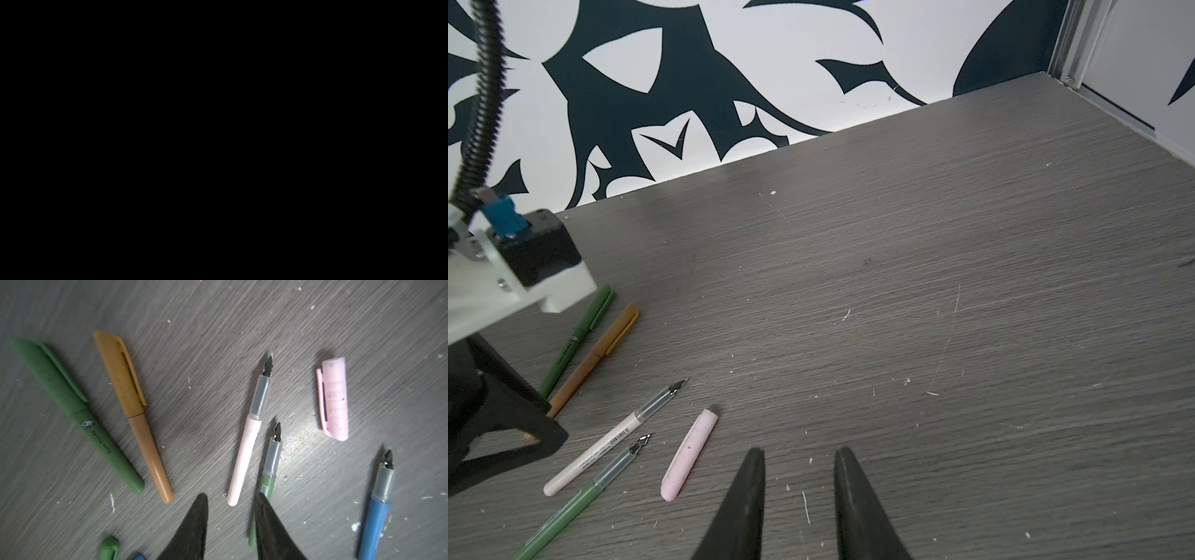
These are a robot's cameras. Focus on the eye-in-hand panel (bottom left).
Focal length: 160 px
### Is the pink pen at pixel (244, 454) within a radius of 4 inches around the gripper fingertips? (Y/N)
Y

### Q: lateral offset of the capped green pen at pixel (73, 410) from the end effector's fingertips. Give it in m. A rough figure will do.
Maybe 0.12 metres left.

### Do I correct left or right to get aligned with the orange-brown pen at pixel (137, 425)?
Looks like left.

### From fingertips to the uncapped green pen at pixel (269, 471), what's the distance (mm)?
Something like 50 millimetres.

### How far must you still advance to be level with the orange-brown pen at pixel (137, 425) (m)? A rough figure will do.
Something like 0.05 metres.

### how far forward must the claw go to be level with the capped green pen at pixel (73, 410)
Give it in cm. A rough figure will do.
About 5 centimetres, forward only.

